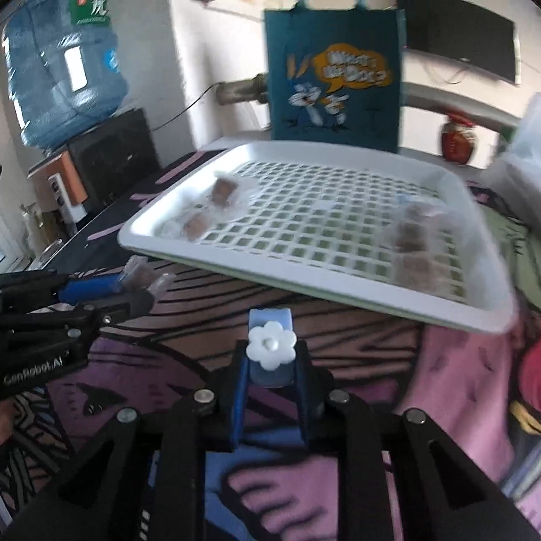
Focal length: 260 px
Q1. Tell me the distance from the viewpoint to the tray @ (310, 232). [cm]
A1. approximately 20.8 centimeters

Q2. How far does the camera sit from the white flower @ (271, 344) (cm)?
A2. approximately 10.5 centimeters

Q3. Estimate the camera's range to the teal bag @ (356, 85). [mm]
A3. approximately 334 millimeters

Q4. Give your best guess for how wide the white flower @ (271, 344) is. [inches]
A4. approximately 0.7 inches

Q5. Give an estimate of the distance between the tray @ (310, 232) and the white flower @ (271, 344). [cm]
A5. approximately 12.7 centimeters

